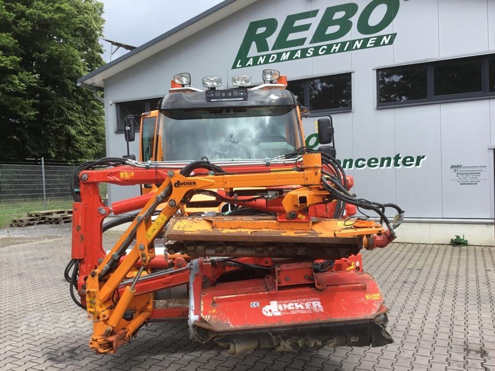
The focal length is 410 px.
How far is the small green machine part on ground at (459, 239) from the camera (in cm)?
895.3
